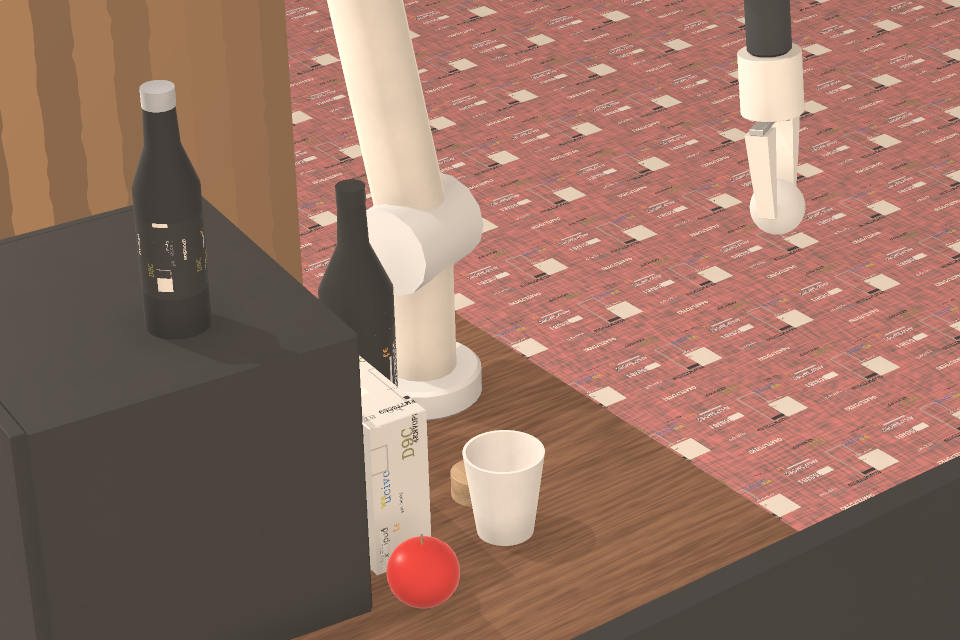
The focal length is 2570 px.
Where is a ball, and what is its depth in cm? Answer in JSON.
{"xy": [785, 210], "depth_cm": 237.8}
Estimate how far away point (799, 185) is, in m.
4.621
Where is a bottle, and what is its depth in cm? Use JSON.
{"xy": [169, 223], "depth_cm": 222.6}
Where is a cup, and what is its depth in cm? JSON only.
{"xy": [504, 484], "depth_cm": 246.5}
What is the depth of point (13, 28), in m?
2.837
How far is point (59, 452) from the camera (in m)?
2.168
